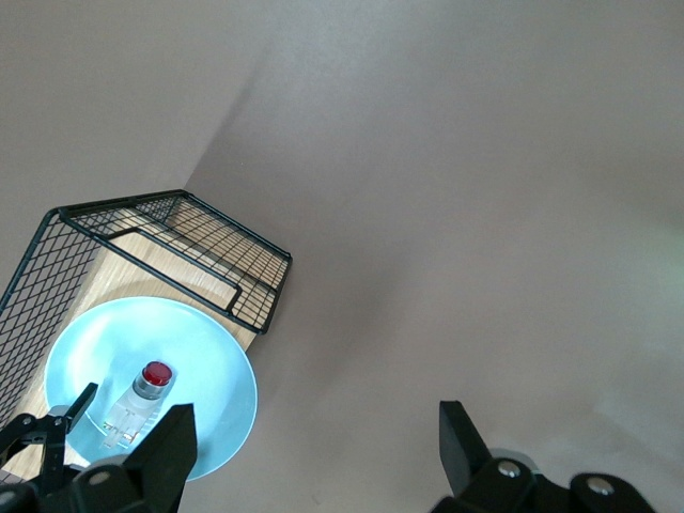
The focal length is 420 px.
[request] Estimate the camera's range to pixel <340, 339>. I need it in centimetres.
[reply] 55.1 cm
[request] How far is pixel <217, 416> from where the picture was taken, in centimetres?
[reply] 38.2 cm
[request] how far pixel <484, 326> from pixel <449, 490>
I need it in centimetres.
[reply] 26.4 cm
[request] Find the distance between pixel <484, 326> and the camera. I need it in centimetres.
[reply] 55.6 cm
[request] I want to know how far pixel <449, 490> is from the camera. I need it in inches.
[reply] 24.2 in
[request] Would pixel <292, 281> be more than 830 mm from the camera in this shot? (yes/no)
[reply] no
